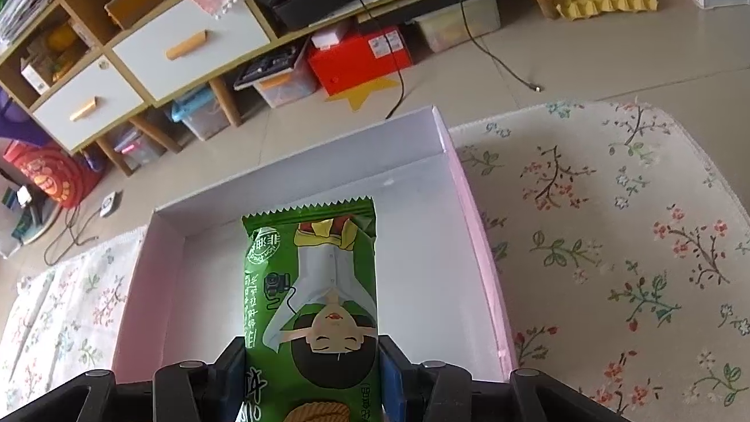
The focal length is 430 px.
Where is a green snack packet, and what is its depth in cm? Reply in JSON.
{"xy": [313, 386], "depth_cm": 11.5}
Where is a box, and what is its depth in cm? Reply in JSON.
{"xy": [357, 59], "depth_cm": 92.5}
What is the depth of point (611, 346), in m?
0.177
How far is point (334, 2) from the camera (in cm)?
80.7
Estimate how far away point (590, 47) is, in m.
0.711
